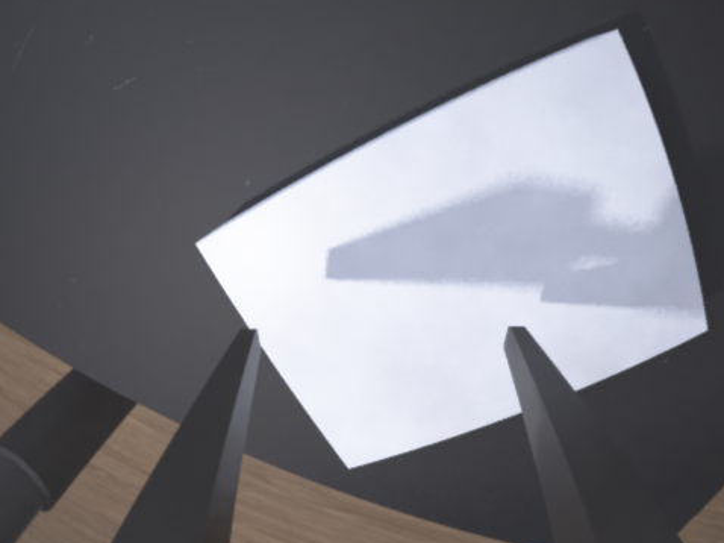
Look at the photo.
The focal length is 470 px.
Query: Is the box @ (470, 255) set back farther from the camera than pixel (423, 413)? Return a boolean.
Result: false
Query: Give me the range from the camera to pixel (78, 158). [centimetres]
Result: 24
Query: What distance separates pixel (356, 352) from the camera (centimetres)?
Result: 22
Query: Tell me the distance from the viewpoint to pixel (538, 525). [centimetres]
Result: 29
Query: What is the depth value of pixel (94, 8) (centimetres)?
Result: 20
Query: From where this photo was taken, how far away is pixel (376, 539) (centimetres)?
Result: 129
